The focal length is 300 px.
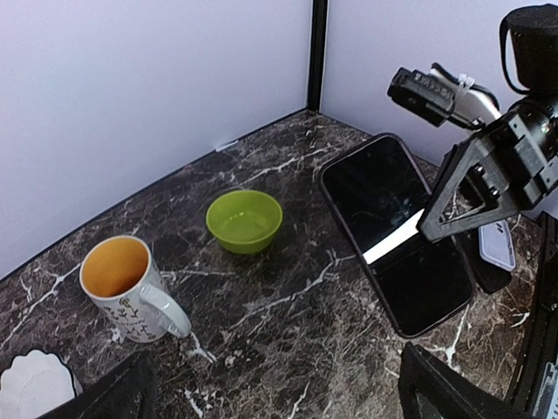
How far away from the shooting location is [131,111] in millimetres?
495

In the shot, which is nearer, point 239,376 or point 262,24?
point 239,376

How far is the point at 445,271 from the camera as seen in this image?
0.198m

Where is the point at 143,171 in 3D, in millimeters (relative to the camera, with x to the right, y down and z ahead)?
(-266, -82, 578)

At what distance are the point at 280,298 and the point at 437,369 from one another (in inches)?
13.28

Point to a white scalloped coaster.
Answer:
(30, 384)

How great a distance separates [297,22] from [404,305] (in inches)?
29.35

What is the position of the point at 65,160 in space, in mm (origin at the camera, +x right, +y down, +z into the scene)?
(-364, -90, 436)

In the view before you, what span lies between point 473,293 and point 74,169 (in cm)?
59.6

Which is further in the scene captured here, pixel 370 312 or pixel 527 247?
pixel 527 247

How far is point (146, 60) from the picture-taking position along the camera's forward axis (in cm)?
46.6

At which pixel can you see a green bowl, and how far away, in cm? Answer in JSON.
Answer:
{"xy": [244, 220], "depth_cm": 48.5}

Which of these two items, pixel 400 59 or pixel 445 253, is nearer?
pixel 445 253

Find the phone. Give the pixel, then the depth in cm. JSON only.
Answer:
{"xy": [392, 232], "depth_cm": 20.7}

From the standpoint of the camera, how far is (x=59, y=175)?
43.9cm

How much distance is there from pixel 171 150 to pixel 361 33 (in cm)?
56.3

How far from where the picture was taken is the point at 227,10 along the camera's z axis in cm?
52.8

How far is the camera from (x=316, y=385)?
308mm

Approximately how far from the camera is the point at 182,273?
1.394ft

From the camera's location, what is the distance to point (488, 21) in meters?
0.423
